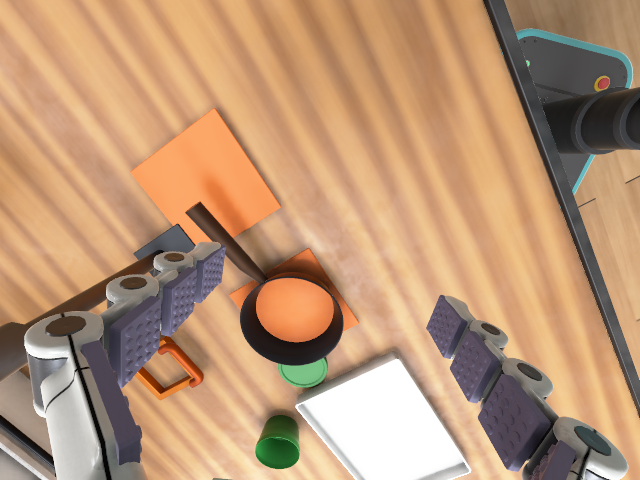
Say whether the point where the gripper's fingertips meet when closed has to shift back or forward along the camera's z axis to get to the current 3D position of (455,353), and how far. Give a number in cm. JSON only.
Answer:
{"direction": "back", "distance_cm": 1.9}

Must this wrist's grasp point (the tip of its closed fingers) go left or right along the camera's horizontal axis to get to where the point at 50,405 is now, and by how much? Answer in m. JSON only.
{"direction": "left", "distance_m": 0.065}

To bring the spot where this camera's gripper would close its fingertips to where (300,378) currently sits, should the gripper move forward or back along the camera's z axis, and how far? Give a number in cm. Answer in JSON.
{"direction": "forward", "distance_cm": 31.7}

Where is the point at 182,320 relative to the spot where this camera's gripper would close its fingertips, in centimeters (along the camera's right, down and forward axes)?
(-6.2, 0.7, -3.6)

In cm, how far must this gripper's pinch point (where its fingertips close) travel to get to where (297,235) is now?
25.2

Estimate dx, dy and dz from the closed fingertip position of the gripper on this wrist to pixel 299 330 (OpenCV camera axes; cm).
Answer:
(-3.8, 12.0, 28.9)

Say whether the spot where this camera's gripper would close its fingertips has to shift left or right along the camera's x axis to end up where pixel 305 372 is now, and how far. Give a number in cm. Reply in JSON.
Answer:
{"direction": "left", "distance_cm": 3.0}

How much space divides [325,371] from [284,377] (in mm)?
72

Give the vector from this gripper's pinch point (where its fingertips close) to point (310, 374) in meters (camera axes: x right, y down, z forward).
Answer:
(-0.021, 0.204, 0.314)

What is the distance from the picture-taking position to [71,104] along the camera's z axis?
350mm

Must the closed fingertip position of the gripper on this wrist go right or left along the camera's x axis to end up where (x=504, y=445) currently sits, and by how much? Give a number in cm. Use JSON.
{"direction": "right", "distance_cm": 5.4}

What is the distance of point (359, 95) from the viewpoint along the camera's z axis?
336mm

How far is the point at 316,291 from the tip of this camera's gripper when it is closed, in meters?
0.272

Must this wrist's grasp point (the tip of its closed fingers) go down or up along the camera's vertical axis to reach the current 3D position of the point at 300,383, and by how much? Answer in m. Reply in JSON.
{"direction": "down", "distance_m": 0.223}

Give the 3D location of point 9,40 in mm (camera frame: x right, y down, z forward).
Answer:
(-379, -244, 330)

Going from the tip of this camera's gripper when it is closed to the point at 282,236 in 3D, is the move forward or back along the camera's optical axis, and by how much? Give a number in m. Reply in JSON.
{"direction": "forward", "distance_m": 0.248}

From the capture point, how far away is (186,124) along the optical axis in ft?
1.157

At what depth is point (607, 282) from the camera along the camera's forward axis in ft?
4.462

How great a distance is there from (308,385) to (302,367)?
38 mm
